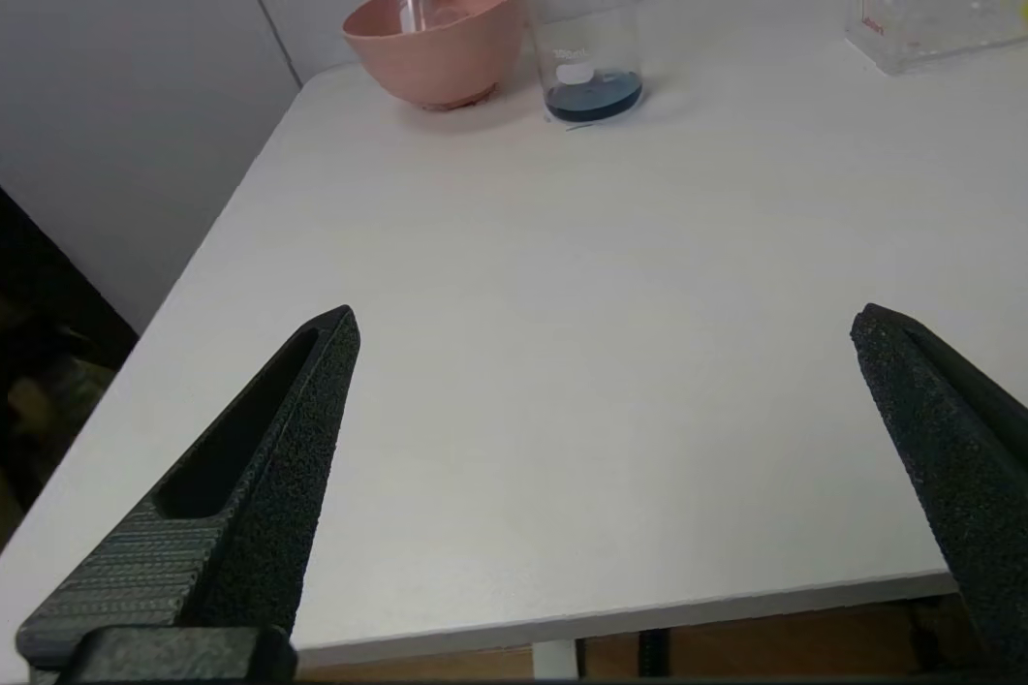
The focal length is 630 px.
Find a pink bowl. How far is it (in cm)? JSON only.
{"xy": [438, 66], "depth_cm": 46.8}
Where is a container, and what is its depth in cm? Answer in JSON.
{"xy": [585, 32], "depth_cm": 40.8}
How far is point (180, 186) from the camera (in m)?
0.766
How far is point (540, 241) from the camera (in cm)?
36.3
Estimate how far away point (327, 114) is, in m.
0.558
